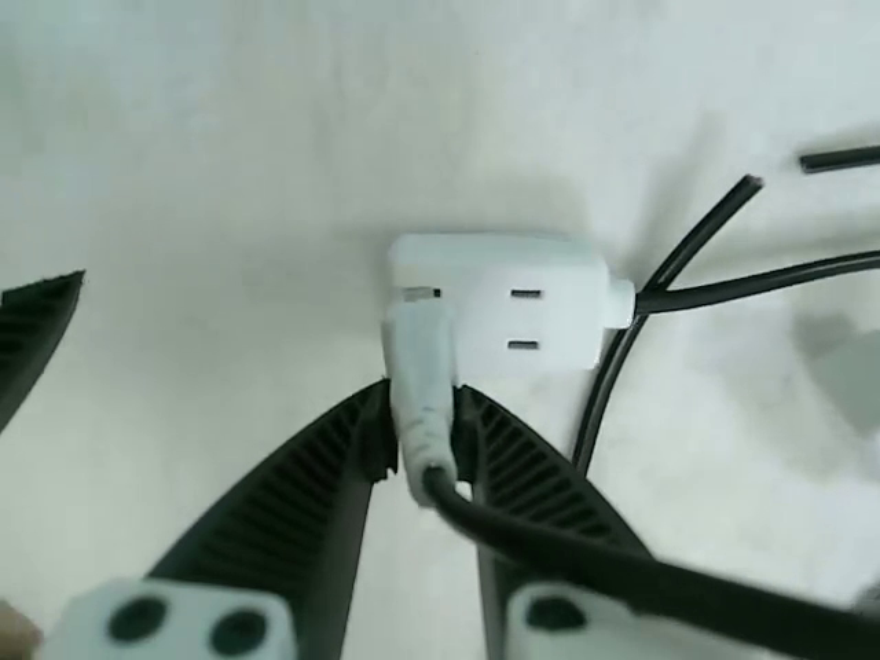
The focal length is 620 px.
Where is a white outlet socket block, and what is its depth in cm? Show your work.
Position in the image: (532, 301)
Edge pixels: (512, 235), (512, 374)
Apparent size = 374 - 235 = 139 px
Real size ≈ 3.5 cm
Distance = focal length · real size / apparent size = 620 · 3.5 / 139 = 15.6 cm
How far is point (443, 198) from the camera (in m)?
0.151
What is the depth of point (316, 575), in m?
0.085
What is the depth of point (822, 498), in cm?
17.9
